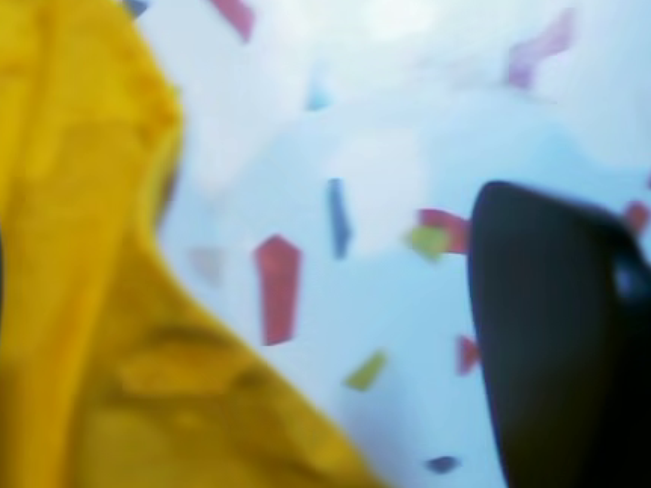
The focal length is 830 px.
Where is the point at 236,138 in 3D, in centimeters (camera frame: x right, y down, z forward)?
(-1.8, -2.0, 16.0)

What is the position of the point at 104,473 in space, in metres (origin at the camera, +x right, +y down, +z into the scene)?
(-0.041, 0.042, 0.147)

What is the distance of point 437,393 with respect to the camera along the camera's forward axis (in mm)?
159

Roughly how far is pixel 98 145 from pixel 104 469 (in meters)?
0.061

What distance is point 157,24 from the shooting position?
162mm

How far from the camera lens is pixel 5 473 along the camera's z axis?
14.7 cm

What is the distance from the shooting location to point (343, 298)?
0.520 feet

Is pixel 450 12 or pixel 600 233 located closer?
pixel 600 233

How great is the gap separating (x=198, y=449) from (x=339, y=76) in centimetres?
7.5

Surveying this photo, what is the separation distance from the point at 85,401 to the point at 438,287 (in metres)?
0.070

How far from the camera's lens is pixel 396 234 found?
0.160 metres

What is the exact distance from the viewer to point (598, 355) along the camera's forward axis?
3.20 inches

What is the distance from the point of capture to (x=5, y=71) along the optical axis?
6.22 inches

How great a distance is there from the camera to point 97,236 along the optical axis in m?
0.154

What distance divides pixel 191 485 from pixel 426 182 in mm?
72

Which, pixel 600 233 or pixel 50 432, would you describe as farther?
pixel 50 432

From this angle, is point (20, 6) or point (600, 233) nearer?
point (600, 233)

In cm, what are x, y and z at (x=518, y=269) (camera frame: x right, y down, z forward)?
(2.1, 0.3, 9.7)

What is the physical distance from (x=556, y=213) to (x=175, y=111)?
0.091 metres

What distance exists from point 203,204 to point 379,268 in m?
0.036

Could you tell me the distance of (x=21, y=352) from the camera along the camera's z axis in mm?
150
